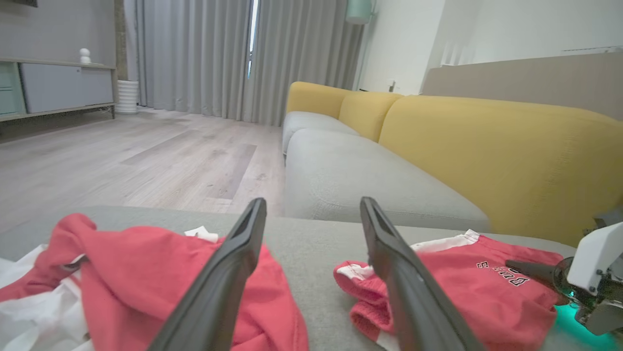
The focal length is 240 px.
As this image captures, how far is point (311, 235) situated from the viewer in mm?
360

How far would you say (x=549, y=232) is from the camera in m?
0.636

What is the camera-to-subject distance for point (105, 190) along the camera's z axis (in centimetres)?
106.4

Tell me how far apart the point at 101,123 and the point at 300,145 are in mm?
2107

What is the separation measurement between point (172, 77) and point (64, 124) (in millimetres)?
1578

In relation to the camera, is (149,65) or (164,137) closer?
(164,137)

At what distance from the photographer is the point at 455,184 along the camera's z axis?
2.910 ft

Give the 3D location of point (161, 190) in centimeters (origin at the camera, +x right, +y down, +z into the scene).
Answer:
(-73.5, 2.2, 115.7)

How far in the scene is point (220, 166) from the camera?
62.88 inches

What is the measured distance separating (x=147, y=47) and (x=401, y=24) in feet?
9.992

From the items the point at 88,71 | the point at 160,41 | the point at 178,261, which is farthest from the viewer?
the point at 160,41

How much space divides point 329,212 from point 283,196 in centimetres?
77.7

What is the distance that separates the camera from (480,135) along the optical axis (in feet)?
2.674

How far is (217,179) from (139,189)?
390 millimetres

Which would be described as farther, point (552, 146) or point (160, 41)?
point (160, 41)

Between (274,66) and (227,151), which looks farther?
(274,66)

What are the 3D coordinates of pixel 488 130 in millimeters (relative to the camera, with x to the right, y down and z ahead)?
(597, -189, 788)

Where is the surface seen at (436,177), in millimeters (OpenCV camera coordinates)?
(522, -38, 989)

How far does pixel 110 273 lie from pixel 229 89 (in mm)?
3553

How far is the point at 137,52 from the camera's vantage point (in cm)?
295.2

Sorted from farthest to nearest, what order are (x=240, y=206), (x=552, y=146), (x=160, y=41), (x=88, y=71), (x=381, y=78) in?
1. (x=160, y=41)
2. (x=381, y=78)
3. (x=88, y=71)
4. (x=240, y=206)
5. (x=552, y=146)

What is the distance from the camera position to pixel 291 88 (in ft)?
8.681

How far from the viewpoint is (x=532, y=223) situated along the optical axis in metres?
0.639
